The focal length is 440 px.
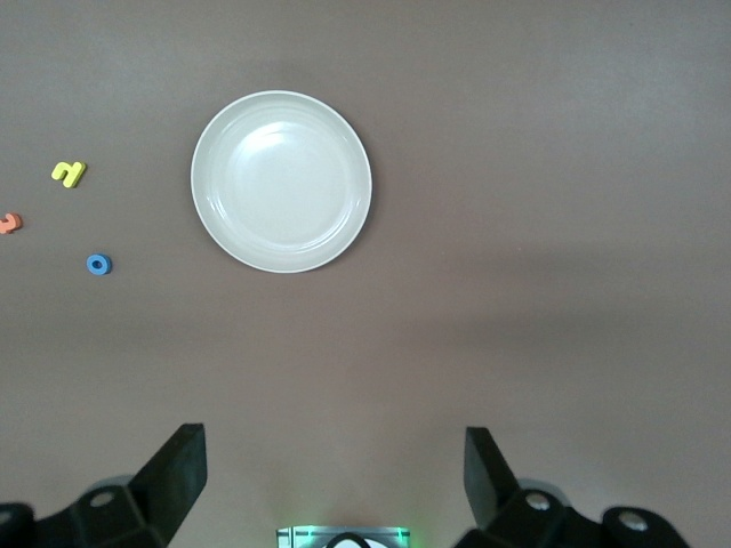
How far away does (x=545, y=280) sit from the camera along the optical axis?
1.796 feet

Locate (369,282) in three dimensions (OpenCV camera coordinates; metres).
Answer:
(0.001, 0.008, 0.545)

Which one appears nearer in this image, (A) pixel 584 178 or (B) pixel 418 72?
(B) pixel 418 72

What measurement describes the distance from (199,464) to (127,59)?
0.488 m

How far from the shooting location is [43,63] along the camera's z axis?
47.5cm

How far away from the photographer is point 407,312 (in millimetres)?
556

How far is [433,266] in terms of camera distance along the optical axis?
541 mm

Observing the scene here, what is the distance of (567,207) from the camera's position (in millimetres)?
524

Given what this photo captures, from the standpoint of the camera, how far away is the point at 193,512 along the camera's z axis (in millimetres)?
639

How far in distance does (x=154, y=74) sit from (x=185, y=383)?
376mm

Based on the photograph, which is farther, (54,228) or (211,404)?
(211,404)

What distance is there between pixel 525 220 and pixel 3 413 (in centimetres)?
72.7

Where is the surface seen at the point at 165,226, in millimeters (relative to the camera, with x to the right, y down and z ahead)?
(-242, -59, 524)

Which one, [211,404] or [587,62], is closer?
[587,62]

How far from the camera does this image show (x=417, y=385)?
58.5 centimetres

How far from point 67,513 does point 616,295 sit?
592 millimetres

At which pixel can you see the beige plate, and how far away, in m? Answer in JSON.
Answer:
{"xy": [281, 180], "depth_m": 0.506}

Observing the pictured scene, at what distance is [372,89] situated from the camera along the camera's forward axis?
19.13 inches
